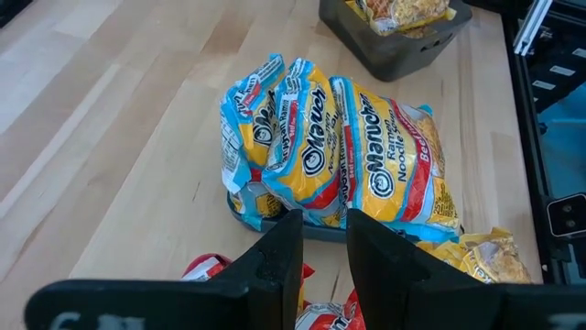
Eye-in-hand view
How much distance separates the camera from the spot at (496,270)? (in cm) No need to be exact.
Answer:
29 centimetres
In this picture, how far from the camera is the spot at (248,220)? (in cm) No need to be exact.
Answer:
25 centimetres
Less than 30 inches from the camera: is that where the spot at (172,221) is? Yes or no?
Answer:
Yes
